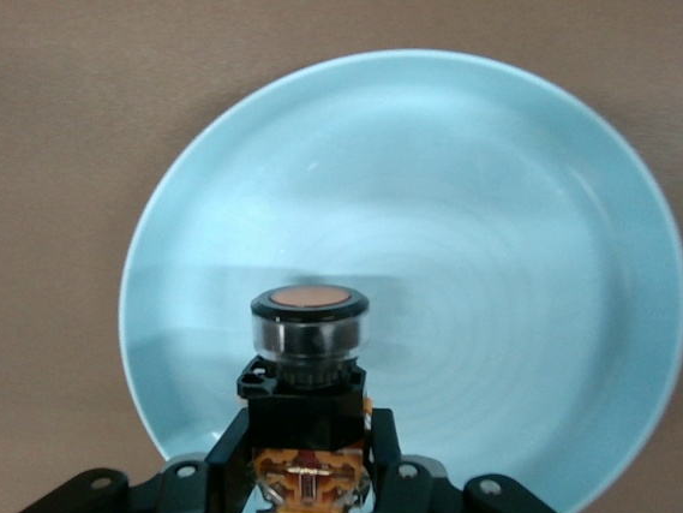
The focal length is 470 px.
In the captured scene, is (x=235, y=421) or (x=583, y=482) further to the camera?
(x=583, y=482)

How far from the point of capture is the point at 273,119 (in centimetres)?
14.6

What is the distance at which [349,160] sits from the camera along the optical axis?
0.499ft

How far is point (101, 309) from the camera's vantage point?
17.5 centimetres

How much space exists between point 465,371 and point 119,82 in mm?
157

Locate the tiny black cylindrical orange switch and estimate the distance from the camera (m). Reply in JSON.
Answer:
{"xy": [309, 383], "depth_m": 0.133}

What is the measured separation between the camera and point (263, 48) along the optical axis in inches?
5.95

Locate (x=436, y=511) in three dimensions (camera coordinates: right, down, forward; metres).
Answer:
(0.022, 0.059, 0.105)

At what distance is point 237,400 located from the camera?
0.570 feet

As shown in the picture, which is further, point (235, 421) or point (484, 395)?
point (484, 395)

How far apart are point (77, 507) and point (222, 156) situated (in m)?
0.10

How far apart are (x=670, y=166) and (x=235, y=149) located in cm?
14.7

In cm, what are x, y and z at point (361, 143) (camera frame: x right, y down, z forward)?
(0.6, -3.6, 15.0)

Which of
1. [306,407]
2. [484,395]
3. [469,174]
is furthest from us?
[484,395]

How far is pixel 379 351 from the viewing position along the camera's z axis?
0.561 ft

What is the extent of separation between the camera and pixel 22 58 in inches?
6.00

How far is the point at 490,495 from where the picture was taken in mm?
103

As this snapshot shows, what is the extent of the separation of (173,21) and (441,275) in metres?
0.12
